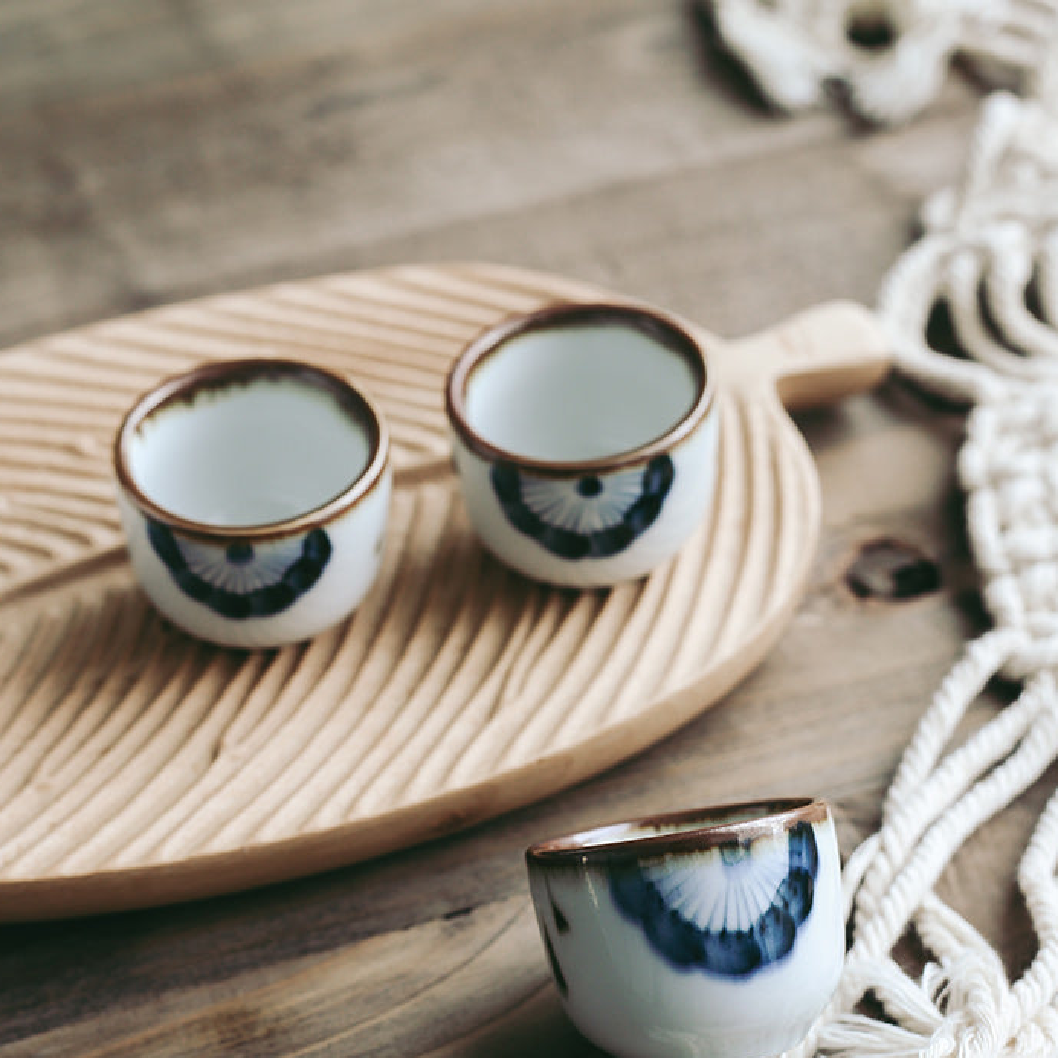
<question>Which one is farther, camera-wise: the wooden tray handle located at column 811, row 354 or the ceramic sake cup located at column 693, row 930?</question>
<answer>the wooden tray handle</answer>
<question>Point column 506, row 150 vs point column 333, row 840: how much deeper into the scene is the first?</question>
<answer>20.6 cm</answer>
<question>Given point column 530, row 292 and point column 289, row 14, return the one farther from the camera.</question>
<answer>point column 289, row 14</answer>
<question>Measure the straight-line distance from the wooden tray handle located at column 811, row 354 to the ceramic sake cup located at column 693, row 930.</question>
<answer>19.1 cm</answer>
